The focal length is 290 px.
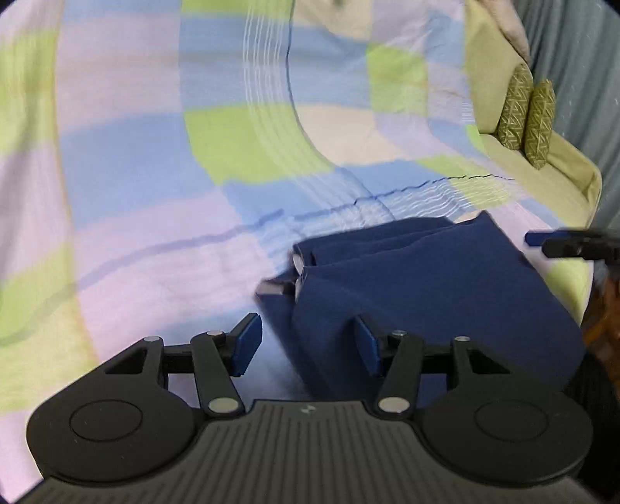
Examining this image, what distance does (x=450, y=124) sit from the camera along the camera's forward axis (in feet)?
1.94

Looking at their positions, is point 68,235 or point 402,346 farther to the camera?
point 68,235

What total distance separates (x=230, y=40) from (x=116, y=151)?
20.4 centimetres

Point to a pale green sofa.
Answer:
[557, 170]

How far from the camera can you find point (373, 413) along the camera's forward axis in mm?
57

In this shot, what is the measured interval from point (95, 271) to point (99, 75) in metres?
0.21

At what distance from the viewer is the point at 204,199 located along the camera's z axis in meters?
0.28

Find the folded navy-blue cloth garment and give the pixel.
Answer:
(434, 294)

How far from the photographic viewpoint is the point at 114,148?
246 mm

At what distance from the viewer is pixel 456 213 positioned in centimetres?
35.9

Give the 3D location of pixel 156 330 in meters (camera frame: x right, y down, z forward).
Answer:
(-0.107, 0.054, 0.173)

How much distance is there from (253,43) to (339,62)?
0.547 feet

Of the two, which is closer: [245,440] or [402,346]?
[245,440]

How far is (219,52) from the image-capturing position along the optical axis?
28.9 centimetres

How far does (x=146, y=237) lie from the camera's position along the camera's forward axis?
235 millimetres

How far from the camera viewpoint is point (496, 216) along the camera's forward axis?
0.38 metres

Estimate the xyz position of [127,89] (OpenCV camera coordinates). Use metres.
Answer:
(-0.206, -0.184, 0.233)

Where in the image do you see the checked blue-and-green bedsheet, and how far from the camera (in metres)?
[154, 175], 0.281 metres

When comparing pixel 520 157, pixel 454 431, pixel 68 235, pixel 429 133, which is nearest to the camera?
pixel 454 431

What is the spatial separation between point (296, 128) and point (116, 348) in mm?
368
